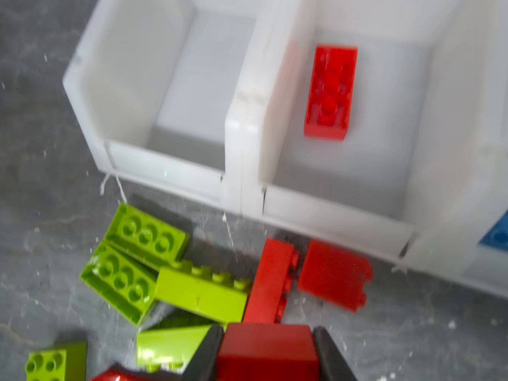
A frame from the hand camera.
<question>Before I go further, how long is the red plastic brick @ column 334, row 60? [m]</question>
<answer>~0.066 m</answer>
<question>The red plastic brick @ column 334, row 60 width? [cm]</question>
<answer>~3.1 cm</answer>
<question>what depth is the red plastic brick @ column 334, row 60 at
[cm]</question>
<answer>~19.0 cm</answer>
